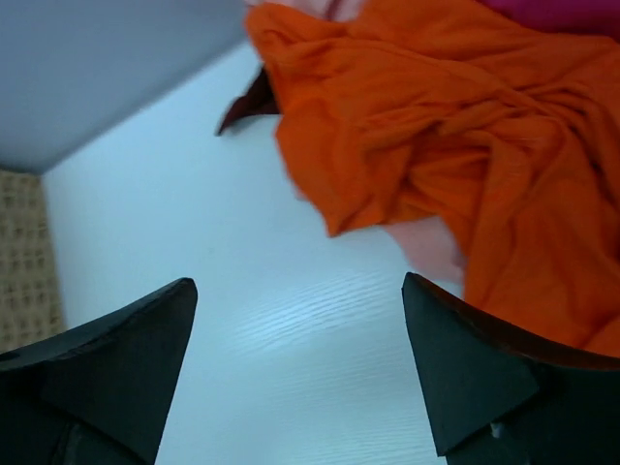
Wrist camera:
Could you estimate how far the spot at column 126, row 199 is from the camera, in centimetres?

46

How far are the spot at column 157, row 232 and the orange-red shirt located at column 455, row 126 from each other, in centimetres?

34

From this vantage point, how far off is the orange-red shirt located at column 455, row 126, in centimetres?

23

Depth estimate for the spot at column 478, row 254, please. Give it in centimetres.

25

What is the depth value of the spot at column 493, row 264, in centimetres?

25

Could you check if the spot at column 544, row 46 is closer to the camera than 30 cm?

Yes.

